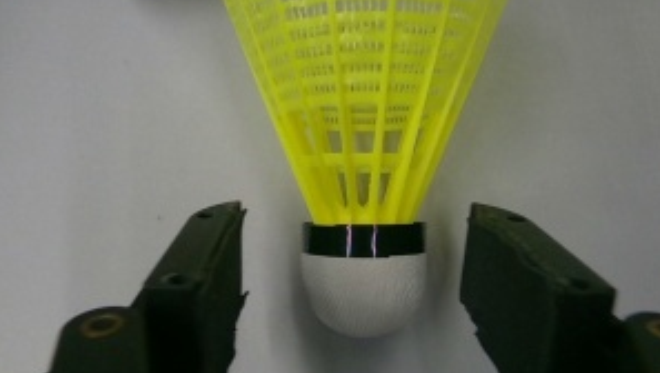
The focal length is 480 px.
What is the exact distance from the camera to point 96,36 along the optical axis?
147mm

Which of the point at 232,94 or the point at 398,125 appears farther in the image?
the point at 232,94

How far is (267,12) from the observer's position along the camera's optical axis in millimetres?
90

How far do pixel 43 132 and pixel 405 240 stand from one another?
0.113 m

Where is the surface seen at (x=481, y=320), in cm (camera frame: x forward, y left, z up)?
(8.6, -2.7, -2.4)

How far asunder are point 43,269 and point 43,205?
19mm

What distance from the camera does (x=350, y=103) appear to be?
9.1cm

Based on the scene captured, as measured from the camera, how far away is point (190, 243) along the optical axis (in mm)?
77

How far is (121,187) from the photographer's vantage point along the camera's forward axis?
131 mm

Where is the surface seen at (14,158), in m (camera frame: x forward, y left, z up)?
(0.139, 0.094, 0.008)

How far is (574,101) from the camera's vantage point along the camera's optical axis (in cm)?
12.3

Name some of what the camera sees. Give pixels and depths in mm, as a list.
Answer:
- yellow shuttlecock (365, 103): 90 mm
- white cork (363, 294): 93 mm

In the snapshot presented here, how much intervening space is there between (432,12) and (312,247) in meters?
0.049

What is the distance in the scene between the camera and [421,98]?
91mm

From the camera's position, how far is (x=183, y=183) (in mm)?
130

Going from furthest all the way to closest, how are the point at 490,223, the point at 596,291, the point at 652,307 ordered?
the point at 652,307
the point at 490,223
the point at 596,291

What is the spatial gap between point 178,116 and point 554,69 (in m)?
0.100

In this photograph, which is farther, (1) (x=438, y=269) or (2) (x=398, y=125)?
(1) (x=438, y=269)
